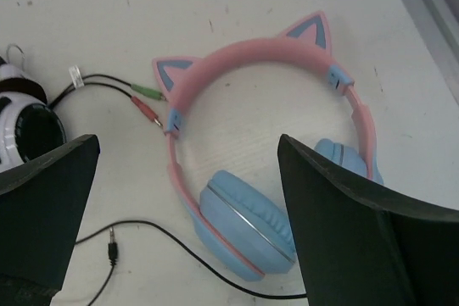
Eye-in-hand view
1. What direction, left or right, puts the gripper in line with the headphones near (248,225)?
right
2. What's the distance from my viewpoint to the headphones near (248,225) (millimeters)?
228
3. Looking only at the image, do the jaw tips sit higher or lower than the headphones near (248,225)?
higher
